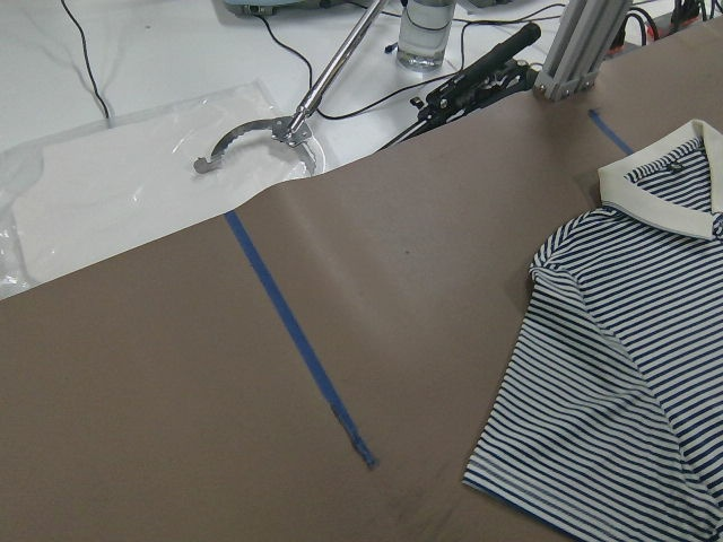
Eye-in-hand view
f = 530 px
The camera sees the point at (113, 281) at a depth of 43.4 centimeters.
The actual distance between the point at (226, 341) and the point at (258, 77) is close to 45.8 centimeters.
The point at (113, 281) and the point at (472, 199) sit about 32.9 centimeters from each other.
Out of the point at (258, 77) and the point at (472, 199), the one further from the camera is the point at (258, 77).
